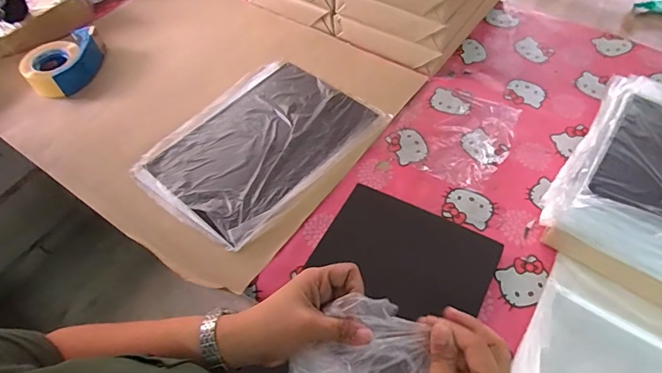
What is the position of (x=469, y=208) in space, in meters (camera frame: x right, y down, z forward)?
(0.233, 0.038, 0.726)

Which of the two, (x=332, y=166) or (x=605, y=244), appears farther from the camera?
(x=332, y=166)

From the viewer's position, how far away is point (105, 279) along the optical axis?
128.2cm

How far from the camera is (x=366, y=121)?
83.3cm

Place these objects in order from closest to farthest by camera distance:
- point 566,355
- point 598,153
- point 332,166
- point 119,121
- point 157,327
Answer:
point 157,327
point 566,355
point 598,153
point 332,166
point 119,121

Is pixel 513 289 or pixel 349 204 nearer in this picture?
pixel 513 289

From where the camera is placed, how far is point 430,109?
86.1 cm

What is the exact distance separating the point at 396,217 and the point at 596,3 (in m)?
1.456

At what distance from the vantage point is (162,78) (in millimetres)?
947

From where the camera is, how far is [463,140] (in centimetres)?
79.9

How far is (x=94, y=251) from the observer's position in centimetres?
133.1

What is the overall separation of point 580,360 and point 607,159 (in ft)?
0.934

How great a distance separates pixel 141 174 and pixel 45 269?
83.6 centimetres

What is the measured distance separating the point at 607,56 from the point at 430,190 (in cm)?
53.7

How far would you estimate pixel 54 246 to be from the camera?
1372 millimetres

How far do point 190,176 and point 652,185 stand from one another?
2.342ft

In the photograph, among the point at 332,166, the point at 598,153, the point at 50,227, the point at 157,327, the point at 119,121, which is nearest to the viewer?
the point at 157,327

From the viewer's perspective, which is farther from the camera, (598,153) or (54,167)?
(54,167)

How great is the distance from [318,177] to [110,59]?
574 millimetres

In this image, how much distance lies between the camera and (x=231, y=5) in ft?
3.491

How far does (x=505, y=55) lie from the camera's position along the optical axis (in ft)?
3.083

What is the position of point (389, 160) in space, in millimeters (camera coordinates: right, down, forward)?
(107, -48, 789)

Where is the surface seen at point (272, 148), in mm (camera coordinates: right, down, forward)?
(-107, -71, 799)
